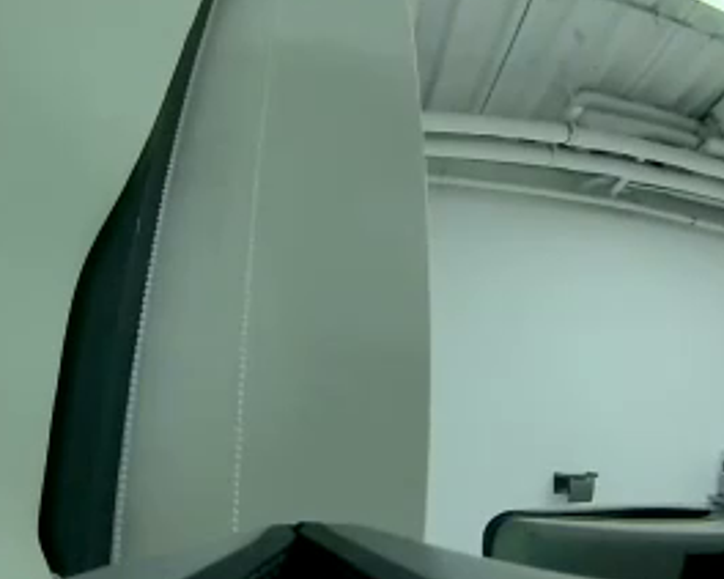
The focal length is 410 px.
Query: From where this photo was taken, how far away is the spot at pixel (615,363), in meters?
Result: About 1.933m.
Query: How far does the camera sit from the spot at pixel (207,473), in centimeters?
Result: About 25.6cm.
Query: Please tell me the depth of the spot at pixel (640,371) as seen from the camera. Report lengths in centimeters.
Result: About 193.2cm.
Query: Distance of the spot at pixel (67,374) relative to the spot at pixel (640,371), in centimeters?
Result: About 236.4cm.
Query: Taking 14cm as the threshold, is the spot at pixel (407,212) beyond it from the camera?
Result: Yes.
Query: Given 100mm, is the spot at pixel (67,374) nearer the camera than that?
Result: No.
